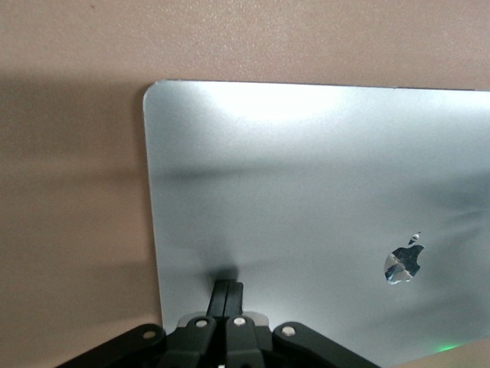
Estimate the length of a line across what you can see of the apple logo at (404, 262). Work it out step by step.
Real span ~ 3.3 cm
Endpoints: (386, 277), (423, 248)
Apparent span = sqrt((423 - 386)**2 + (277 - 248)**2) = 47 px
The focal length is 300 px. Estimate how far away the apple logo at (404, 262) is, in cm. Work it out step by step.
Depth = focal length * real span / apparent span = 300 * 3.3 / 47 = 21.1 cm
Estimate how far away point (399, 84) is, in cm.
15.9
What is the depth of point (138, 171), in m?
0.14
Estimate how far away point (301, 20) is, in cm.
13.3
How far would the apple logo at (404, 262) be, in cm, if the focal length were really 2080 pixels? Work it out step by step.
Depth = focal length * real span / apparent span = 2080 * 3.3 / 47 = 146.0 cm
